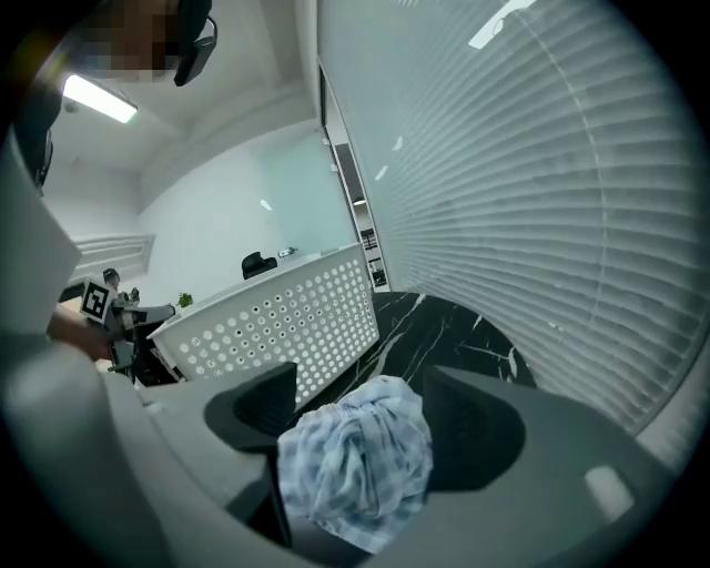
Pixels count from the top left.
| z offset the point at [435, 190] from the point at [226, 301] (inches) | 8.6 |
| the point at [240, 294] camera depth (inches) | 6.9 |
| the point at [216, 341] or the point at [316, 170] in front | point at [216, 341] |
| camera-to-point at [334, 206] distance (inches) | 70.3 |
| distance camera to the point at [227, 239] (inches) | 68.5 |
